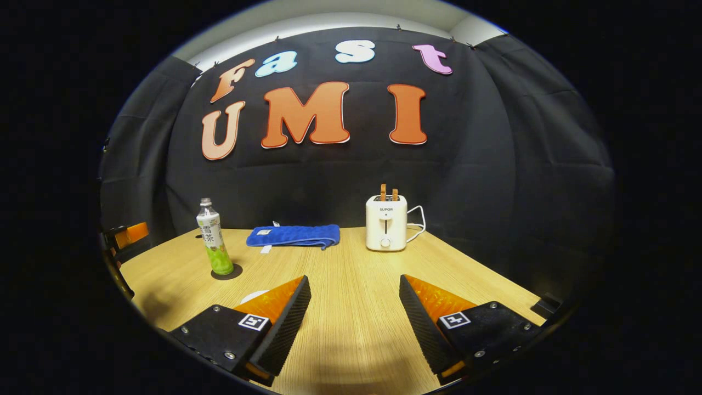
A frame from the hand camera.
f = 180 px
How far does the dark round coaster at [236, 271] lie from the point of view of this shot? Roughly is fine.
400 mm

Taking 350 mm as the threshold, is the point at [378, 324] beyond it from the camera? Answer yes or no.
No

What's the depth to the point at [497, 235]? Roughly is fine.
636 mm

